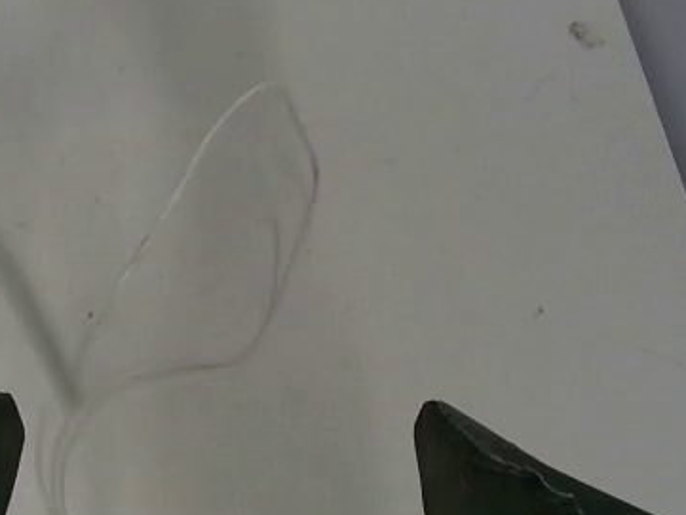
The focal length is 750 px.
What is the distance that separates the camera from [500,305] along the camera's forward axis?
1.655 ft

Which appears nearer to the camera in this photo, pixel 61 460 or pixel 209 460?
pixel 61 460

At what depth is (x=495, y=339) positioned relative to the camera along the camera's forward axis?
19.30 inches

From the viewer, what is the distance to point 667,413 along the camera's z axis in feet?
1.71

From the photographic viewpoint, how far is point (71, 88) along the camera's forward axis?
44.6 cm

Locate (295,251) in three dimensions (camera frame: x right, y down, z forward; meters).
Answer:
(-0.030, -0.003, 0.458)

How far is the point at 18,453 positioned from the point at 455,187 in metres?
0.42

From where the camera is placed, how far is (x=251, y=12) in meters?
0.53

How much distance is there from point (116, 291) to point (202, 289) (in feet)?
0.16

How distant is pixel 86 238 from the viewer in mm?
407

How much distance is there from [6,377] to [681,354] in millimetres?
450

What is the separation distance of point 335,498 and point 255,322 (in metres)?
0.11

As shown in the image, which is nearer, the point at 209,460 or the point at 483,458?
the point at 483,458

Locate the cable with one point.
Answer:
(316, 173)

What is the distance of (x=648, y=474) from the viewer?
49.3cm

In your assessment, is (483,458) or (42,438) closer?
(483,458)

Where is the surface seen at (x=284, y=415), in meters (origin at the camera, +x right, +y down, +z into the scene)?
(-0.033, 0.088, 0.409)

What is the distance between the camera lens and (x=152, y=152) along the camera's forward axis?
17.65 inches
